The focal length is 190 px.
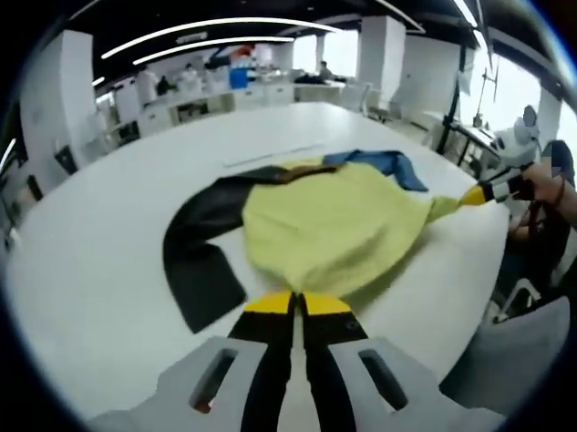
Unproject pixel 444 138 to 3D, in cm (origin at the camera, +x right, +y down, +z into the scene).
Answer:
(77.5, -37.9, 67.7)

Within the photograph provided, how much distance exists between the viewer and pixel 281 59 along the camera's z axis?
15.342 ft

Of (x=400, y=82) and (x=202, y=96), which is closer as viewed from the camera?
(x=202, y=96)

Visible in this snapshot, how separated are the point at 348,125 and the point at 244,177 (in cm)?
56.0

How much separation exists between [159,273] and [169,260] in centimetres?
3.2

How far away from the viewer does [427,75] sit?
2.611m

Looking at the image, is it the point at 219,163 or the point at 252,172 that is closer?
the point at 252,172

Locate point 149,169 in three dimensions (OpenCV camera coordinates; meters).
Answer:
(-0.416, -0.133, 0.460)

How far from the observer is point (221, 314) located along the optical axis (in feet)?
0.642

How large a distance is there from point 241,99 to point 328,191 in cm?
212.1

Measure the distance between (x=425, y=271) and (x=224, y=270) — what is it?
0.950 feet

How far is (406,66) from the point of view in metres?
2.928

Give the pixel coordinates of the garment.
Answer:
(334,228)

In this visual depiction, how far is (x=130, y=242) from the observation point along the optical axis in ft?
0.874

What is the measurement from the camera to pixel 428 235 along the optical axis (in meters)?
0.279

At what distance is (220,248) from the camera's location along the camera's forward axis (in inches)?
10.34

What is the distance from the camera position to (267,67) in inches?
173.18

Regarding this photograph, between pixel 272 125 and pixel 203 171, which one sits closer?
pixel 203 171
